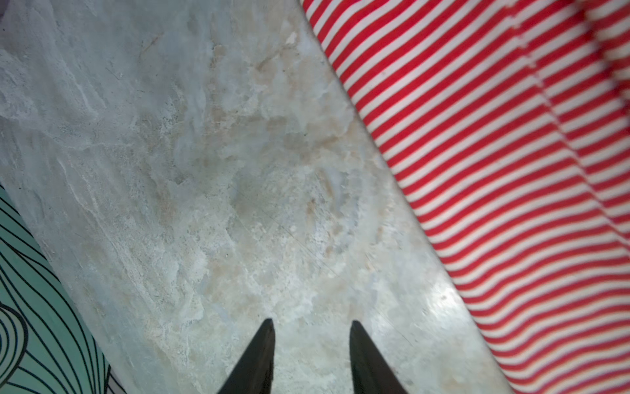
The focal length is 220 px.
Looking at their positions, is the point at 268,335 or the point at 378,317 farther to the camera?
the point at 378,317

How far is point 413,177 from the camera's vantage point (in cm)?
14.0

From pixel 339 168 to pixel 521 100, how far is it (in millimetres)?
104

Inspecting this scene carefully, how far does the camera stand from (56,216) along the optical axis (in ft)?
0.89

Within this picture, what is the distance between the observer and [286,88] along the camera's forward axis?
155 millimetres

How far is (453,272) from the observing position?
144 mm

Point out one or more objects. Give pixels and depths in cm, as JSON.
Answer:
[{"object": "table", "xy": [171, 171], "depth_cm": 20.2}]

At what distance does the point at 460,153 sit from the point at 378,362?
0.12 metres

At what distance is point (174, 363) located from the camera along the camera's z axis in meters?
0.26

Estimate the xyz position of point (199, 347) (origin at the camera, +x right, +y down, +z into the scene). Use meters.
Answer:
(-0.119, 0.145, 0.236)

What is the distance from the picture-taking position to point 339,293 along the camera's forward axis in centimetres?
17.3

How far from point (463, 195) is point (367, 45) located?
0.336 ft

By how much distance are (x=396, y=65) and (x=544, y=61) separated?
0.07 meters

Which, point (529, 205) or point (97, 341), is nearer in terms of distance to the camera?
point (529, 205)

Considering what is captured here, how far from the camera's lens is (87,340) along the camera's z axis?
0.30 m

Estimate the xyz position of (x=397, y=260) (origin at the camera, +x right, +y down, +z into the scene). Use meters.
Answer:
(0.060, 0.039, 0.155)

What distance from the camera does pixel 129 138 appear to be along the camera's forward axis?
20.9 centimetres
